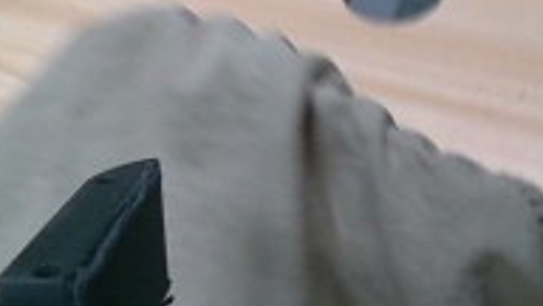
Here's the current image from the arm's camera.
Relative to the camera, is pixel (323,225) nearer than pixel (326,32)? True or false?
true
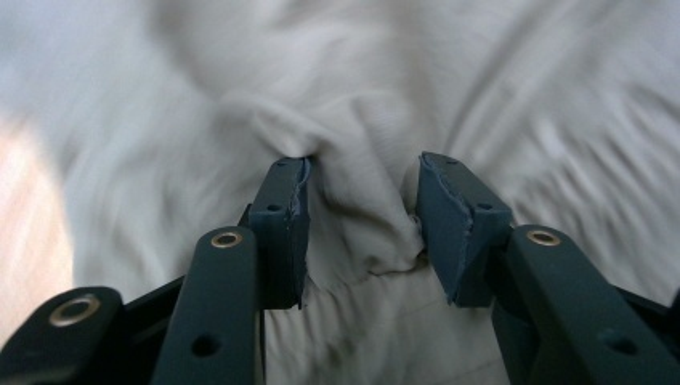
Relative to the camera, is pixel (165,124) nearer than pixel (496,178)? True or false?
false
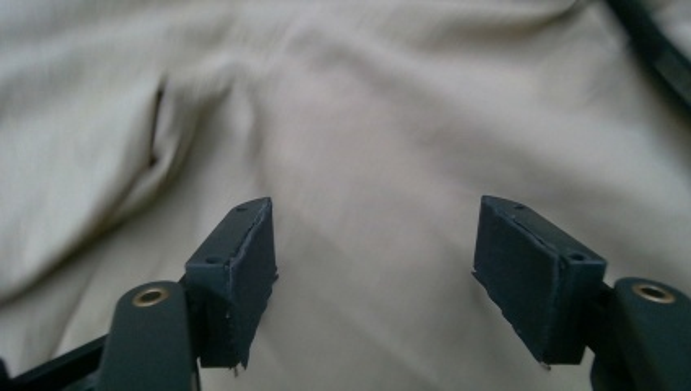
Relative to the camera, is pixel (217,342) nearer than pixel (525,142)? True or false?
true
